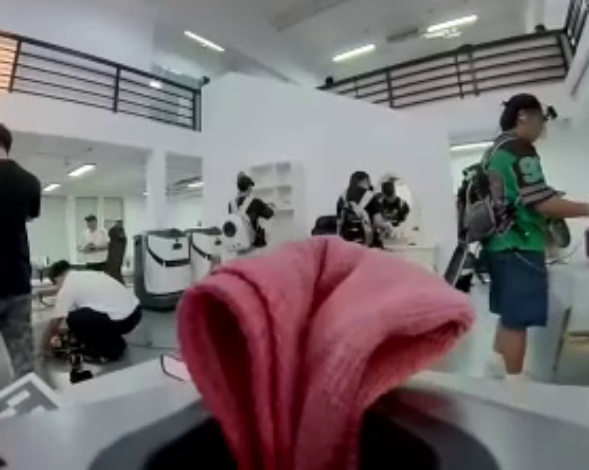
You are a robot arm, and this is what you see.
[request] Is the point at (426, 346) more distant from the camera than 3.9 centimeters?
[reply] Yes
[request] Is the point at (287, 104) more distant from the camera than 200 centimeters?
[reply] Yes
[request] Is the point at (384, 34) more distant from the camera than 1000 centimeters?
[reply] No
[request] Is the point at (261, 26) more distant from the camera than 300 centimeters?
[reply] Yes
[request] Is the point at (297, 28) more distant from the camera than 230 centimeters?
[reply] Yes
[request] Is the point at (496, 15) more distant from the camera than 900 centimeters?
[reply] No
